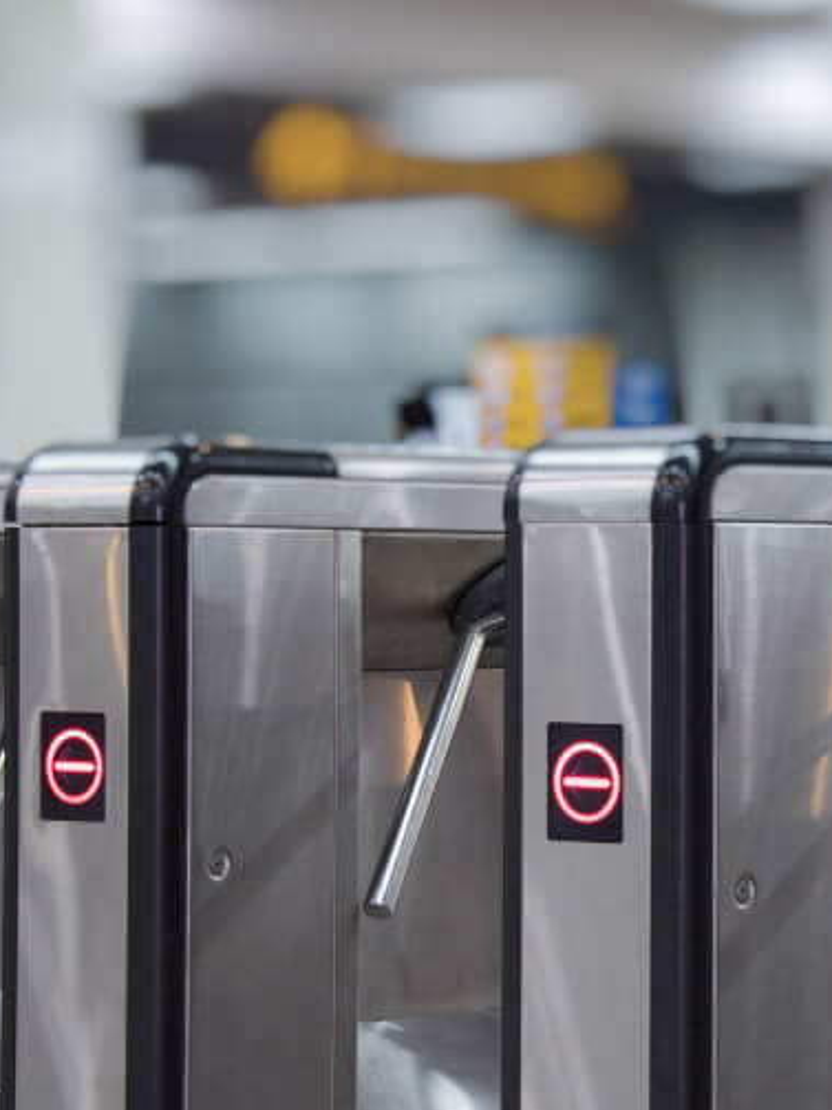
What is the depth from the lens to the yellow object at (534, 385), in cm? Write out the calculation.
Edge pixels: (471, 386), (614, 386)
Actual span parallel to the image plane ≈ 34.5 cm
Span in pixels = 614 - 471 = 143 px
Focal length ≈ 2730 px
Distance = focal length × actual span / span in pixels = 2730 × 34.5 / 143 = 658.6 cm
